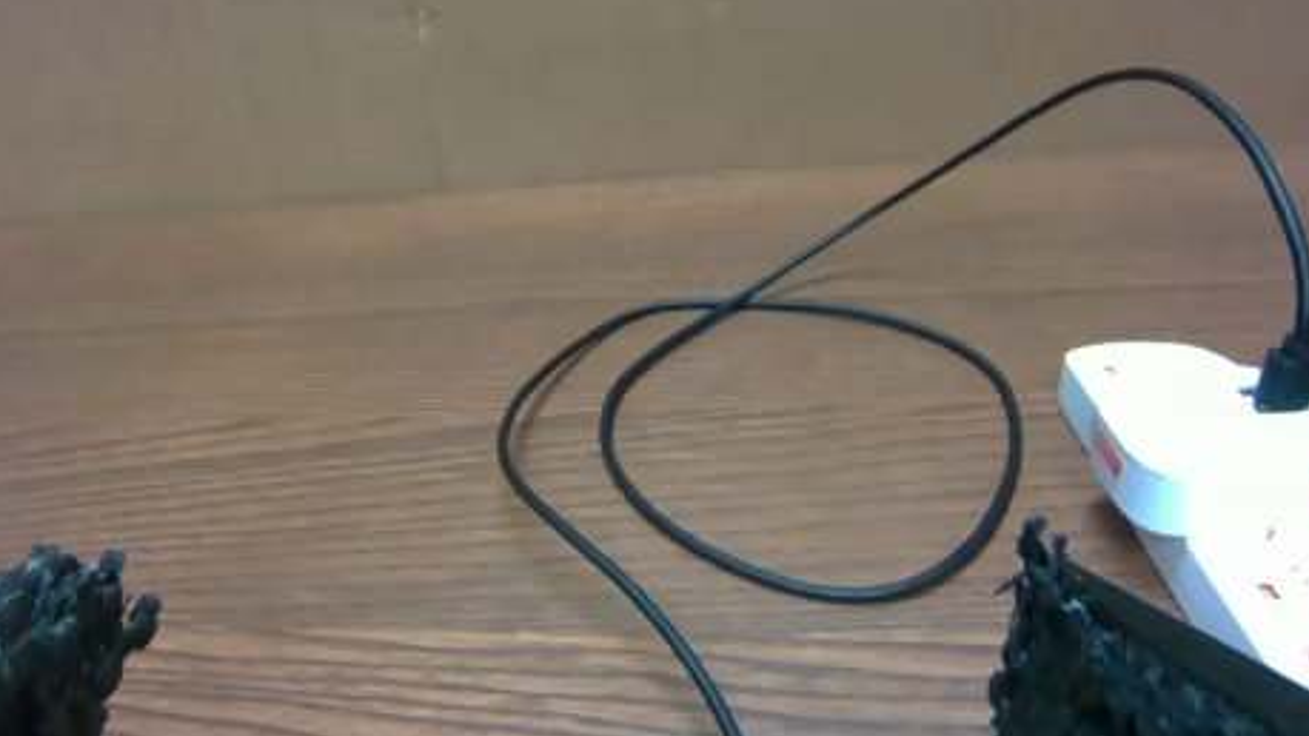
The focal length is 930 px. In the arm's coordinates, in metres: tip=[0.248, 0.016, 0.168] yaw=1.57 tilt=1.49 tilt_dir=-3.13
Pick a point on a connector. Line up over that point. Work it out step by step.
Connector: pixel (1293, 363)
Going straight down, the gripper lands: below the image
Error right in the image ~ 0.202 m
Error up in the image ~ 0.158 m
Image right, in the arm's axes = (cos(yaw), sin(yaw)) = (cos(1.57), sin(1.57)) = (0.001, 1.000)
Image up, in the arm's axes = (-sin(yaw), cos(yaw)) = (-1.000, 0.001)
Move = error right * image right + error up * image up = 0.202 * (0.001, 1.000) + 0.158 * (-1.000, 0.001) = (-0.158, 0.202) m
New position = tip + move = (0.248, 0.016) + (-0.158, 0.202) = (0.090, 0.218) m
Distance to move = sqrt((-0.158)**2 + 0.202**2) = 0.256 m
Lined up already (within 0.02 m)? 0.256 >= 0.02, so no
